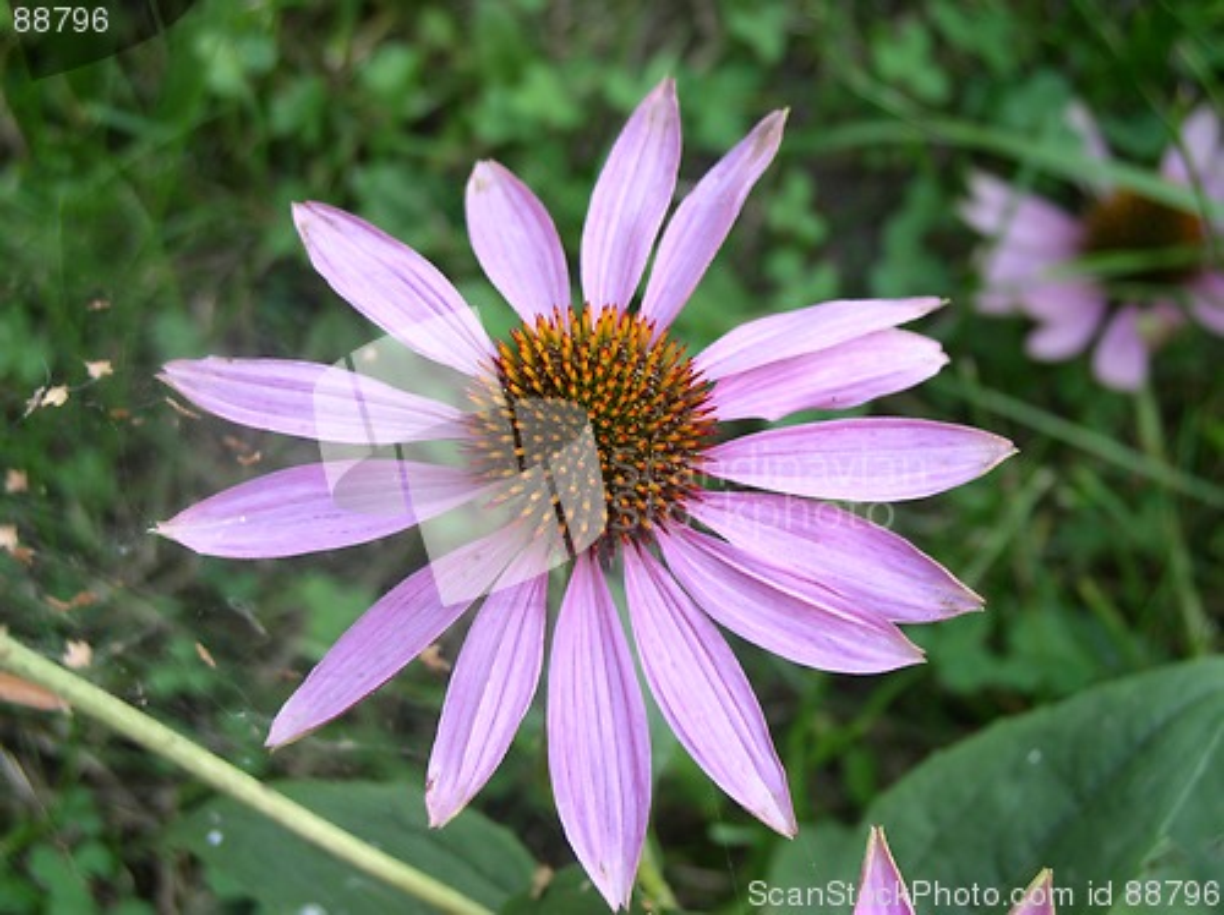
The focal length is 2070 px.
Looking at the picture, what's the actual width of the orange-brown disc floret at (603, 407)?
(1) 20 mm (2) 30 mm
(2) 30 mm
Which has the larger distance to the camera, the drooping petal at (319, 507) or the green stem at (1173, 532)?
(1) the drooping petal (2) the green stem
(2) the green stem
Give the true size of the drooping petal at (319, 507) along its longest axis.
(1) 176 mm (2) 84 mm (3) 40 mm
(3) 40 mm
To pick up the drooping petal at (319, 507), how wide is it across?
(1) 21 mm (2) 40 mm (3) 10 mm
(3) 10 mm
